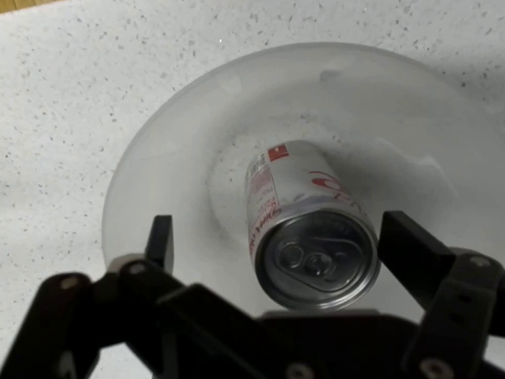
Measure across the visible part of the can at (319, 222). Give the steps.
True size: about 5.5 cm
Opposite edges: (248, 245), (362, 209)
Size in pixels = sqrt((362 - 248)^2 + (245 - 209)^2) = 120 px
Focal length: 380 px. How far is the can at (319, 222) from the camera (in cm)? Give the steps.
Distance from the camera = focal length * true size / size in pixels = 380 * 5.5 / 120 = 17.4 cm
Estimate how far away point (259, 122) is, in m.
0.252
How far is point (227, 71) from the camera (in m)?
0.186
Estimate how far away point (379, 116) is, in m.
0.229
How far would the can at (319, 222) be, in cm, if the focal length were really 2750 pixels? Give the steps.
Distance from the camera = focal length * true size / size in pixels = 2750 * 5.5 / 120 = 126.0 cm
